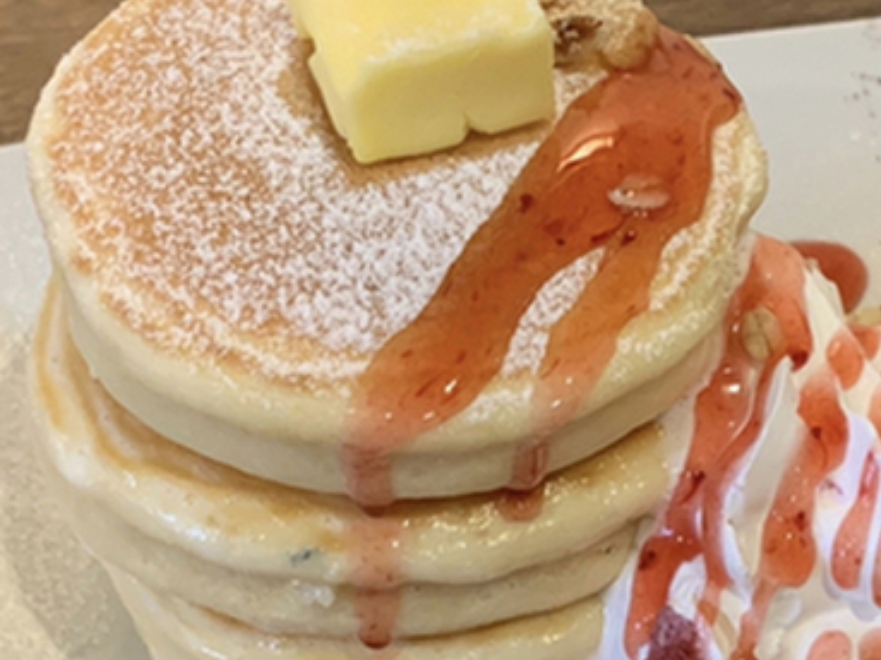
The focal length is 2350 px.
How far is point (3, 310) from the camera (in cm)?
34.1
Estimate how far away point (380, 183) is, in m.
0.269
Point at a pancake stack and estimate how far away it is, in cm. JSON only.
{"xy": [368, 351], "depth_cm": 25.6}
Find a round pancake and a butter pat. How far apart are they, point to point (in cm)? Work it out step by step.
Round pancake: pixel (318, 243), depth: about 26.3 cm
Butter pat: pixel (414, 49), depth: about 26.1 cm
Gap across the image: about 2.4 cm
Depth gap = 26.3 - 26.1 = 0.2 cm
Distance = sqrt(gap across the image^2 + depth gap^2) = sqrt(2.4^2 + 0.2^2) = 2.4 cm
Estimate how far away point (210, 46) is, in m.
0.283
